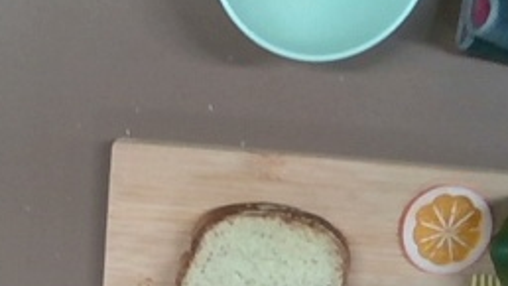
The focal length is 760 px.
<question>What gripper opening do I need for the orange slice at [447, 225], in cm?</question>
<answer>My estimate is 5.7 centimetres.</answer>
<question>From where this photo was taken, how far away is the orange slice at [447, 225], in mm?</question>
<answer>478 millimetres.</answer>
